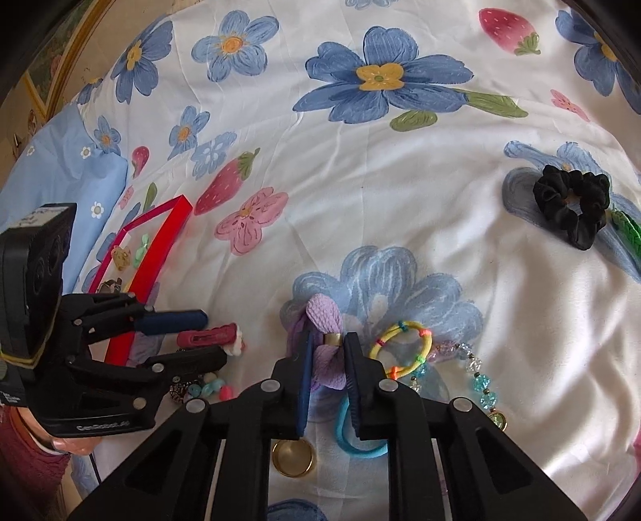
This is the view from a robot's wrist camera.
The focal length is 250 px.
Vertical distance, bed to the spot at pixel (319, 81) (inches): 1.1
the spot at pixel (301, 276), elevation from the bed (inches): 0.0
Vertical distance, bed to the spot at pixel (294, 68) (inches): 2.6
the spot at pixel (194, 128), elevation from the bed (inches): 2.2
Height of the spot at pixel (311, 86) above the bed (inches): 1.0
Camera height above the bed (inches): 4.8
